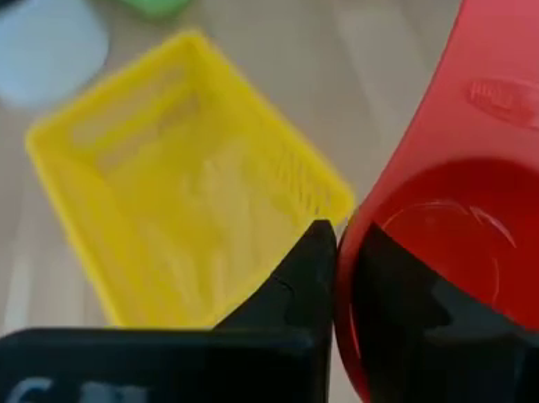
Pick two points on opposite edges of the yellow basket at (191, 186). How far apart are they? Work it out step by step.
Actual span ≈ 11.3 cm
Opposite edges: (82, 260), (269, 106)
Span in pixels = sqrt((269 - 82)^2 + (260 - 106)^2) = 242 px
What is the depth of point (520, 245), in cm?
11.4
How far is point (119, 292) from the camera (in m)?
0.194
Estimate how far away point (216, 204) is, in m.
0.268
